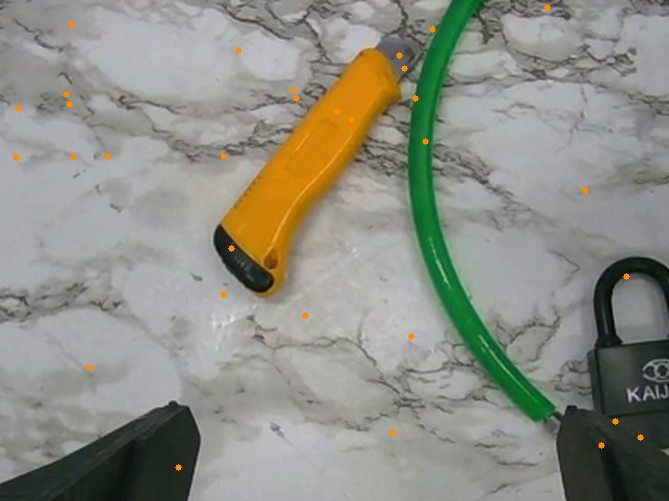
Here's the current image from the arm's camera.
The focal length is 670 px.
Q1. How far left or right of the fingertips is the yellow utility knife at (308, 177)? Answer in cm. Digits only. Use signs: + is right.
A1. -3.8

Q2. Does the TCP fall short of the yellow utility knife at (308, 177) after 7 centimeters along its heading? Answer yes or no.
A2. Yes.

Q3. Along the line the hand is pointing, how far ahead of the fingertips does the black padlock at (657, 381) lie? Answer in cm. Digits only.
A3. 9.1

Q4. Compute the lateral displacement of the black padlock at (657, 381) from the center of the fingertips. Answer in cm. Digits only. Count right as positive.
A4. 11.6

